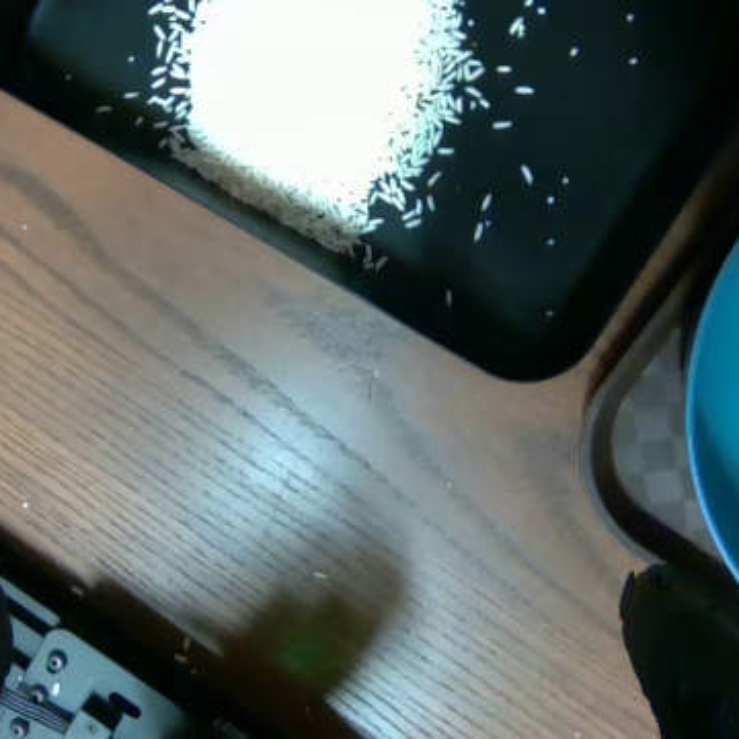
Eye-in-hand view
(1) How far sideways must you move the gripper to be aligned with the shallow black rectangular tray at (623, 126) in millimetres? A rough figure will do.
Solution: right 114 millimetres
(2) Estimate the vertical offset, in the gripper's own frame, from the end-effector axis to the shallow black rectangular tray at (623, 126). Measure in millimetres. A rough figure will do.
Solution: up 46 millimetres
(3) Along the tool's pointing axis, how far past the tip is the shallow black rectangular tray at (623, 126) in millimetres? A rough figure will do.
Solution: 186 millimetres
